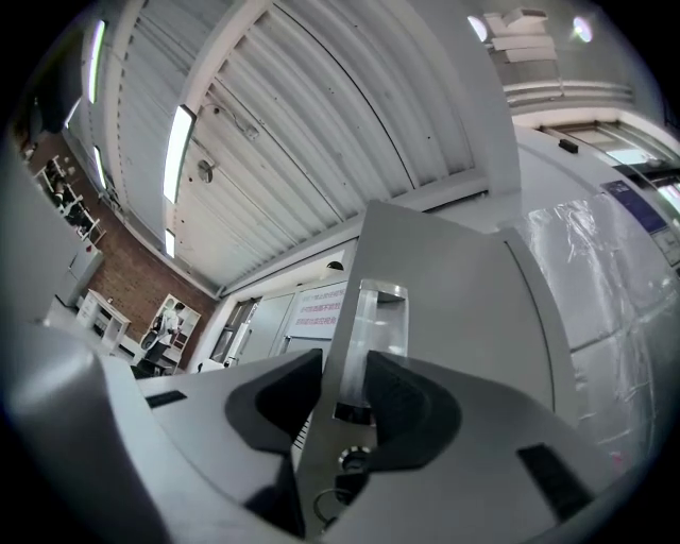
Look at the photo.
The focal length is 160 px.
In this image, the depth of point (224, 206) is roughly one hundred sixty-six centimetres.
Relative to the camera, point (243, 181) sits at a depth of one hundred thirty-five centimetres.
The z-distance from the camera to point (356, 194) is one hundred thirty-one centimetres.
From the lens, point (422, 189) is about one hundred eight centimetres away.
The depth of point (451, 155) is eighty-six centimetres.
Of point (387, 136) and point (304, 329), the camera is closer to point (304, 329).
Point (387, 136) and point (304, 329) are one hundred twenty-six centimetres apart.
